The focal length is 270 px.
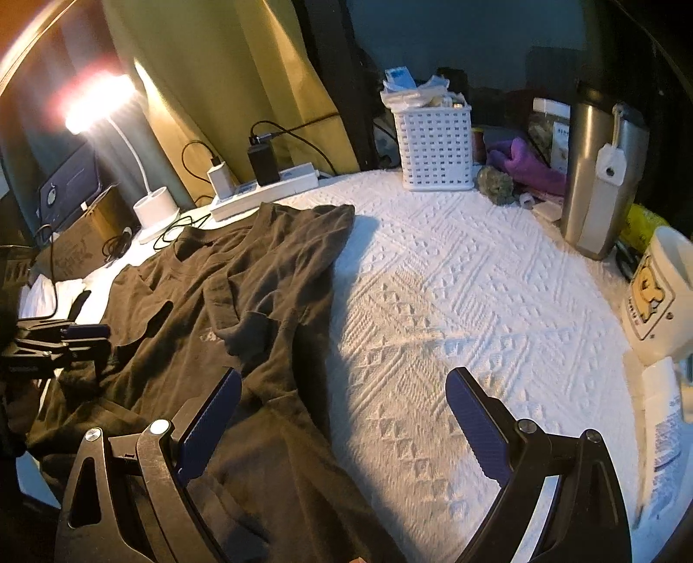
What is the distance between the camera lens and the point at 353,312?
0.213 metres

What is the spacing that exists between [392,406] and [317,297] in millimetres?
103

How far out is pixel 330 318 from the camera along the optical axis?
21.3cm

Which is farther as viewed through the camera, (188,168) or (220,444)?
(188,168)

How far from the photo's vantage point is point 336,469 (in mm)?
117

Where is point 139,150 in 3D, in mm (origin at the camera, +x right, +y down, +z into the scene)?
(-398, -288, 353)

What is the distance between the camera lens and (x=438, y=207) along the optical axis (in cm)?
29.3

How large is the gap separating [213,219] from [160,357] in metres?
0.270

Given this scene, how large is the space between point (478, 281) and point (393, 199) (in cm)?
17.3

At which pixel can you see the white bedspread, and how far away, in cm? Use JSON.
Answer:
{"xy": [455, 312], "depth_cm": 19.0}

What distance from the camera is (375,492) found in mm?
119

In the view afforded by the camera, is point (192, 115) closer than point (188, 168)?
Yes

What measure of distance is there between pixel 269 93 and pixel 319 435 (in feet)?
1.483

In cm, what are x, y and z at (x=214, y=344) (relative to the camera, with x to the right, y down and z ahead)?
(-11.3, 4.2, 21.4)

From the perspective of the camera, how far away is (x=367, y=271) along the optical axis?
0.242 m

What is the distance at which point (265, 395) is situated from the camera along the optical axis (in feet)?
0.484

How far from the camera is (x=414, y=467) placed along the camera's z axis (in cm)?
12.4

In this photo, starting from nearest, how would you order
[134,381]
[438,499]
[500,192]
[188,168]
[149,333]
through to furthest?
[438,499] → [134,381] → [149,333] → [500,192] → [188,168]
